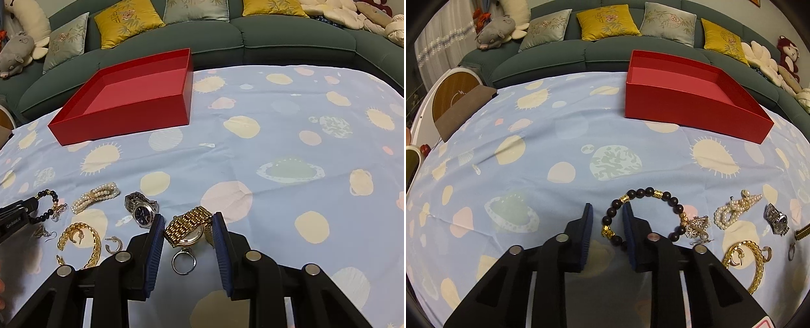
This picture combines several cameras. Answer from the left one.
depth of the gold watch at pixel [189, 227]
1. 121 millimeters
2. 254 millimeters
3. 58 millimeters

1

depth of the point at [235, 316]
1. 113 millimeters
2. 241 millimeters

1

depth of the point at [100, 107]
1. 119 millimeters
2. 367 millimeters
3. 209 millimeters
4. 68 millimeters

2

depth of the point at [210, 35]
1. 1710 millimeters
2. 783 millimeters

2

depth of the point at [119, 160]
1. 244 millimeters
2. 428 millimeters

1

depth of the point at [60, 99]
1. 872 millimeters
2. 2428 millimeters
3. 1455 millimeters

1

